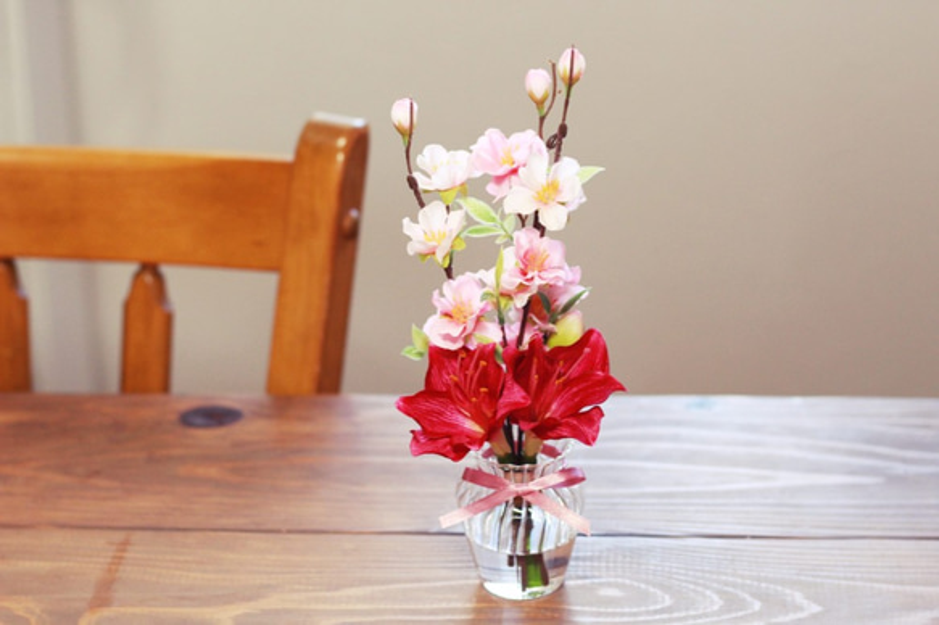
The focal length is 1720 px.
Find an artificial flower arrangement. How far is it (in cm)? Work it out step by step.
Pixel: (511, 302)
Opposite edges: (504, 463), (527, 73)
Size in the image = √((527 − 504)² + (463 − 73)²) = 391 px
Real size ≈ 25.7 cm
Depth = focal length × real size ÷ size in the image = 1720 × 25.7 ÷ 391 = 113.1 cm
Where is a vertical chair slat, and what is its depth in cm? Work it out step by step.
Pixel: (147, 334)
Opposite edges: (144, 392), (148, 263)
Size in the image = √((148 − 144)² + (392 − 263)²) = 129 px
Real size ≈ 12.1 cm
Depth = focal length × real size ÷ size in the image = 1720 × 12.1 ÷ 129 = 161.3 cm
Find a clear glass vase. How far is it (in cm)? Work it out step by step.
Pixel: (521, 530)
Opposite edges: (516, 464), (525, 598)
Size in the image = √((525 − 516)² + (598 − 464)²) = 134 px
Real size ≈ 9.4 cm
Depth = focal length × real size ÷ size in the image = 1720 × 9.4 ÷ 134 = 120.7 cm
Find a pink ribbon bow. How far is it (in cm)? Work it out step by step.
Pixel: (524, 493)
Opposite edges: (440, 517), (585, 479)
Size in the image = √((585 − 440)² + (517 − 479)²) = 150 px
Real size ≈ 10.2 cm
Depth = focal length × real size ÷ size in the image = 1720 × 10.2 ÷ 150 = 117.0 cm
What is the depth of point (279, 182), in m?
1.564
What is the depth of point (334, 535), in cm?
131.2
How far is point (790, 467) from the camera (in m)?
1.407
